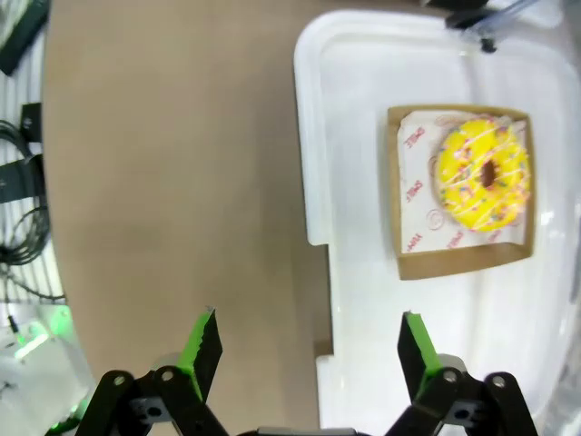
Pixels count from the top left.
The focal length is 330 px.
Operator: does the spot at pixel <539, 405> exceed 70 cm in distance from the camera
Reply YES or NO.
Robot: NO
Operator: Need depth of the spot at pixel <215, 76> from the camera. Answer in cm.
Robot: 24.5 cm
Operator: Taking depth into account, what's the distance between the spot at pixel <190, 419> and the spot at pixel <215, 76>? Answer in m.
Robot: 0.246 m
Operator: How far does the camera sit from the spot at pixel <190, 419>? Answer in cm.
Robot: 7.5 cm
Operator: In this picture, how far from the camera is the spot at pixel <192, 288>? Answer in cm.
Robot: 27.6 cm
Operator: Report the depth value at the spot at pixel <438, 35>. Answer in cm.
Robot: 22.4 cm
